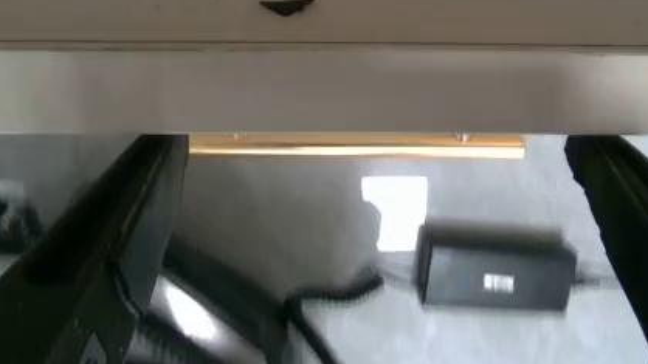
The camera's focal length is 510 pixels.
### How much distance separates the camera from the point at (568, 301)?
73.2 cm.

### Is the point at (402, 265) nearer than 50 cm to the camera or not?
No.

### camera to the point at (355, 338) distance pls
76.5 cm.

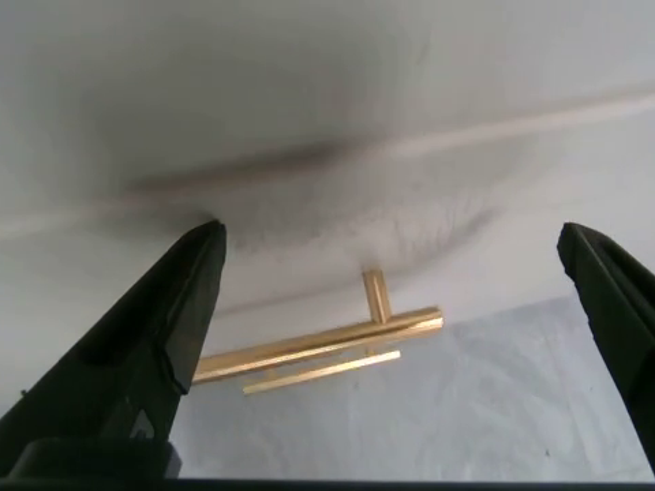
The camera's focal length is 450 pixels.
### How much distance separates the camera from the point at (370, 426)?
62.6 cm.

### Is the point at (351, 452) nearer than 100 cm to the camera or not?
Yes.

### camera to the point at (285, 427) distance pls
63.7 cm.

